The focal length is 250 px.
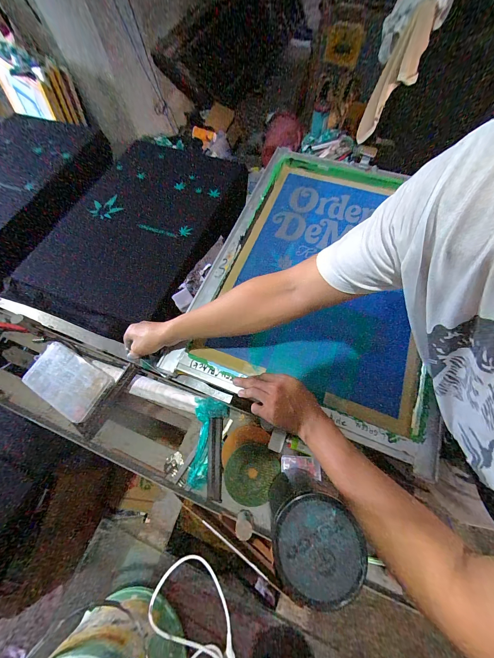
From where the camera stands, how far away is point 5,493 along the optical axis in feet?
1.604

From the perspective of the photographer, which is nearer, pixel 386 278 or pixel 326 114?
pixel 386 278

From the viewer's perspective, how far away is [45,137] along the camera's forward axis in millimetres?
872

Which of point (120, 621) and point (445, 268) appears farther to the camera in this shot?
point (120, 621)

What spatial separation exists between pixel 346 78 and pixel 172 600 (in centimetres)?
225.1

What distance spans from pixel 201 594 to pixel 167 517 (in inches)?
4.56

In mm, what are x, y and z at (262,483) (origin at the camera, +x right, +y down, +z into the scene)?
(27, 270, 430)

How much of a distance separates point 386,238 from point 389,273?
0.041 metres

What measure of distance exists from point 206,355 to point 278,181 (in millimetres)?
574

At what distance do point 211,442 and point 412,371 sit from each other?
42.5 centimetres

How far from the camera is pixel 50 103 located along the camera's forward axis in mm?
1389

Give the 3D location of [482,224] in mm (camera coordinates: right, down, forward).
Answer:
(187, -84, 196)

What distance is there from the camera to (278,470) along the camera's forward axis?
17.13 inches

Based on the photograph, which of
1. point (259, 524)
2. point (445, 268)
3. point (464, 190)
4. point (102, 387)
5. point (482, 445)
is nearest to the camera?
point (464, 190)

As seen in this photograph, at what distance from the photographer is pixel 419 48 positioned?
1.164 metres

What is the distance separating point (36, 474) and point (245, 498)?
0.463 meters

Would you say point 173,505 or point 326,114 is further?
point 326,114

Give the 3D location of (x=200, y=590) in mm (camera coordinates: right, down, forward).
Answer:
(-71, 396, 373)

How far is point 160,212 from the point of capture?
908 mm

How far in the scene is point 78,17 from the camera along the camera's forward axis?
110.9 centimetres

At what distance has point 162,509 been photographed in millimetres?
434

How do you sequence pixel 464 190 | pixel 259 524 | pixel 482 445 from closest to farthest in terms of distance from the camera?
1. pixel 464 190
2. pixel 482 445
3. pixel 259 524

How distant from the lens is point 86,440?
47.5 cm
